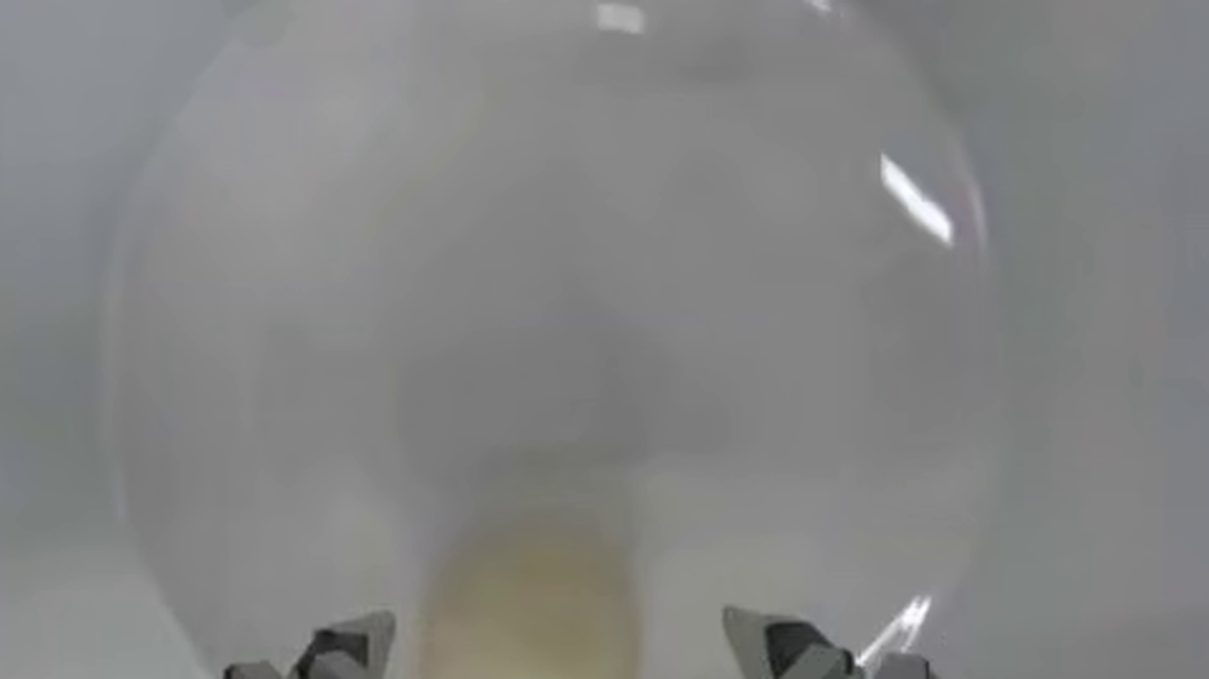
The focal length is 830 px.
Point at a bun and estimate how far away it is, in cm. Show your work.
Position in the image: (531, 604)
Edges: (427, 613), (634, 613)
Apparent span = 634 - 427 = 207 px
Physical span: about 7.6 cm
Depth = focal length * physical span / apparent span = 830 * 7.6 / 207 = 30.5 cm
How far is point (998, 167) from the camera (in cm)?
32.2
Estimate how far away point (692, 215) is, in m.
0.299
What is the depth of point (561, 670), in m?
0.303
